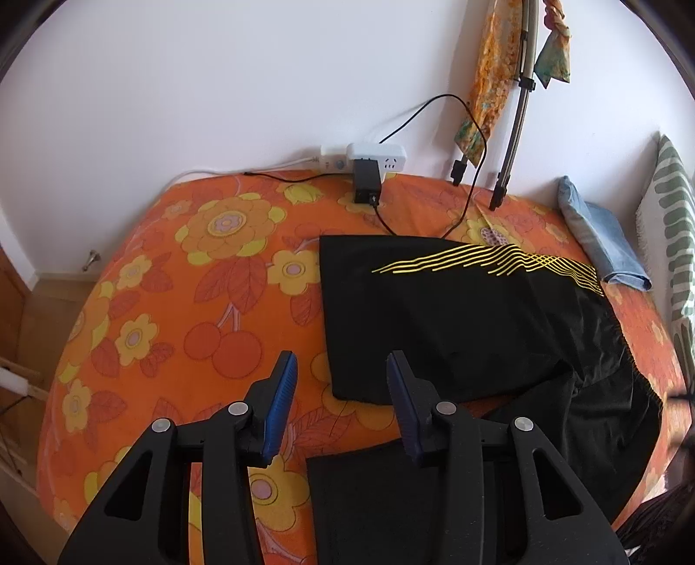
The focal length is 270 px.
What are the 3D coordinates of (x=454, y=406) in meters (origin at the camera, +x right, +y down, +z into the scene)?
(0.036, 0.038, 0.075)

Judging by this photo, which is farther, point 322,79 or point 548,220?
point 548,220

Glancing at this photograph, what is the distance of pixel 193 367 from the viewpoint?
0.713 feet

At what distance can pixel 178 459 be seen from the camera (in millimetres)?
58

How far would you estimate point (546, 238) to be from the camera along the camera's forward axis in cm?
39.3

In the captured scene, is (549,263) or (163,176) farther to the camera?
(163,176)

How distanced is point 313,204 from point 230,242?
0.138 meters

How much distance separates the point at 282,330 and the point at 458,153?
0.450 meters

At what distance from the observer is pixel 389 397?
201mm

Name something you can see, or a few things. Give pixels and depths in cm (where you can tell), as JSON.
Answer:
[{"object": "scarf", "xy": [491, 81], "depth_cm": 28.8}, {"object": "white power strip", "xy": [374, 154], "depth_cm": 38.0}, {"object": "orange flowered bedcover", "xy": [183, 304], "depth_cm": 26.5}, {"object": "striped pillow", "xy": [673, 226]}]

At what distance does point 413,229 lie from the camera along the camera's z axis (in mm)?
360

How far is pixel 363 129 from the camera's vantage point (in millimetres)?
414

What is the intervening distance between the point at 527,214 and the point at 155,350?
65.2 cm

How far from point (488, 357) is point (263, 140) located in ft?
1.604

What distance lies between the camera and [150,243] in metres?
0.337

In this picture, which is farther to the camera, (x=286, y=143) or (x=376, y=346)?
(x=286, y=143)

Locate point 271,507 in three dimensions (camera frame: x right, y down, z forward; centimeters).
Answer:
(-5.2, 16.3, 14.4)

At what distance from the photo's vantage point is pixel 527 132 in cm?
36.9
